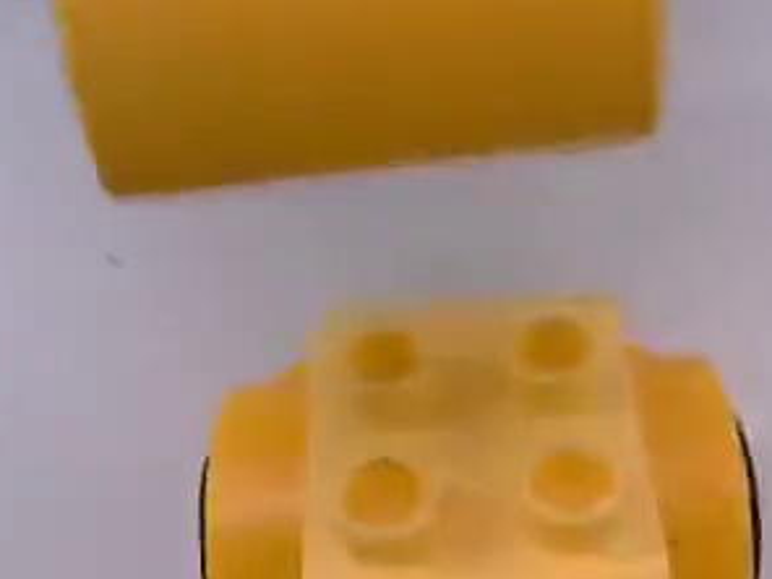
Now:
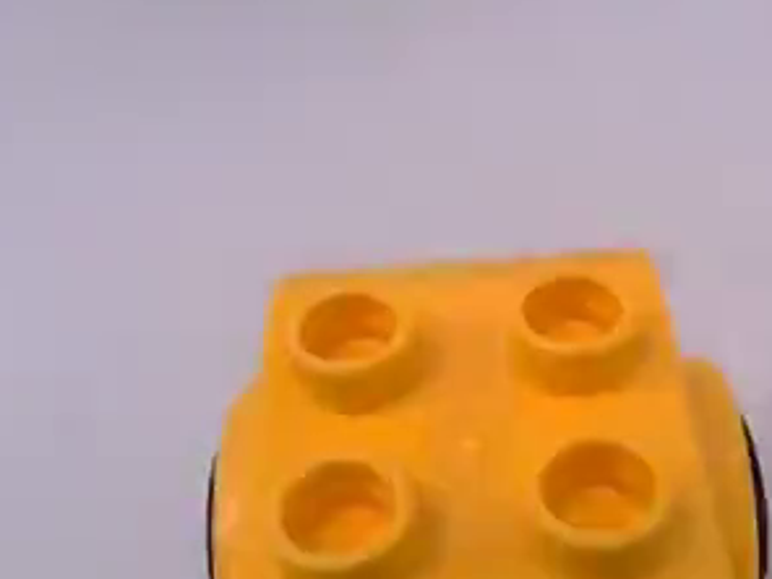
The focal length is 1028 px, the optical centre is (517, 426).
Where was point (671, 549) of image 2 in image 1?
moved
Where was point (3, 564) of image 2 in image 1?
out of view
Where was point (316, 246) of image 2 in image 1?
hidden
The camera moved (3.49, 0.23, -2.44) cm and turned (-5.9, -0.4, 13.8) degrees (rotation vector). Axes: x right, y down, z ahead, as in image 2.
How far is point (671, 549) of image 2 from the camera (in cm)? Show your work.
In image 1: it moved, so can't triangulate
Depth by eye ≈ 6.9 cm
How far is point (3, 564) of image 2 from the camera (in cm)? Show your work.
In image 1: out of view, so can't triangulate
Depth by eye ≈ 15.7 cm
